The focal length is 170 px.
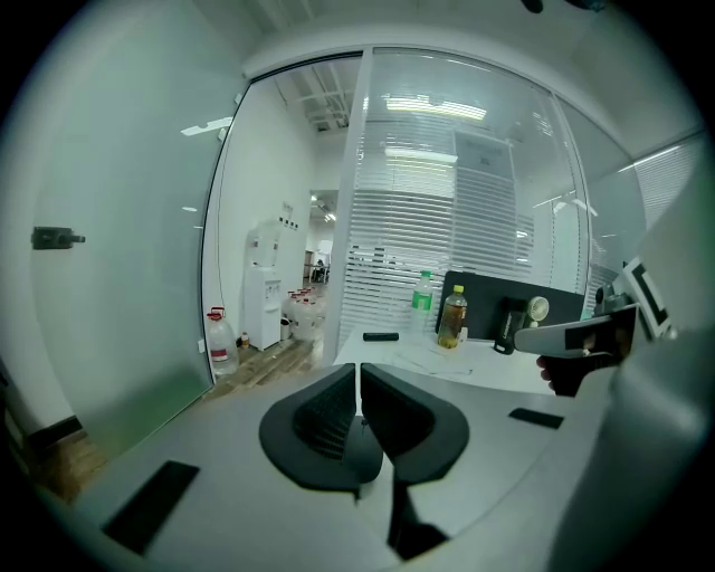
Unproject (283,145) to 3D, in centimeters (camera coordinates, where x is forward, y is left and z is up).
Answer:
(167.0, 90.6, 172.0)

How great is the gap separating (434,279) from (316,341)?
1.713m

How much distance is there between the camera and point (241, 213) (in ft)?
4.527

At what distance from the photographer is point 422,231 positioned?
60.9 cm

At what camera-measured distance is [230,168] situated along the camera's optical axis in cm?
110.8

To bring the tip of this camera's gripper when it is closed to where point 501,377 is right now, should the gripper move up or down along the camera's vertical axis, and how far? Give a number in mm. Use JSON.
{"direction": "down", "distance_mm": 191}

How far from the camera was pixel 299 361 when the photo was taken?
1.503 meters

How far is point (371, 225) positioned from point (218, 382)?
1.515 meters

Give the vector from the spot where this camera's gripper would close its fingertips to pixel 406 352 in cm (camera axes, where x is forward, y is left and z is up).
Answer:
(34.9, -13.9, -15.0)

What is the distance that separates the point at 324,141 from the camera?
2423 mm

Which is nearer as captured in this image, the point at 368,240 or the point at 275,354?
the point at 368,240

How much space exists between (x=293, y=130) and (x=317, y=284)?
267.7 centimetres

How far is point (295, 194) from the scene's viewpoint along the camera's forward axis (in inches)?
85.35

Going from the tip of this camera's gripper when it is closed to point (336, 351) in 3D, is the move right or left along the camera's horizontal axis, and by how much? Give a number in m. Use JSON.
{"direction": "left", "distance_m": 0.086}

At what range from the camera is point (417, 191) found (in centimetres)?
60.2

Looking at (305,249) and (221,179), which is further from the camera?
(305,249)

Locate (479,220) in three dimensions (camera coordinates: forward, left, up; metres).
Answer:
(0.566, -0.498, 0.251)

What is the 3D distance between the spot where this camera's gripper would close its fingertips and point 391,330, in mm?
552

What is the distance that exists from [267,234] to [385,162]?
1.378m

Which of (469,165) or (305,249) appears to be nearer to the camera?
(469,165)

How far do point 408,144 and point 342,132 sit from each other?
2721 millimetres

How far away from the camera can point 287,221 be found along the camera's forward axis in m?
2.117

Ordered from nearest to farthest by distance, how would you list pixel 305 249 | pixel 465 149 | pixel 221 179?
pixel 465 149 → pixel 221 179 → pixel 305 249

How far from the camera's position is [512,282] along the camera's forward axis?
0.492 meters

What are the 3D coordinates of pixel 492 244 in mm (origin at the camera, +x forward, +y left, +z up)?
(561, -547, 156)

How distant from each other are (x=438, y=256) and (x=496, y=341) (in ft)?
1.249

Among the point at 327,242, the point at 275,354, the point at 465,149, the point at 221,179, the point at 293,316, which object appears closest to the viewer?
the point at 465,149
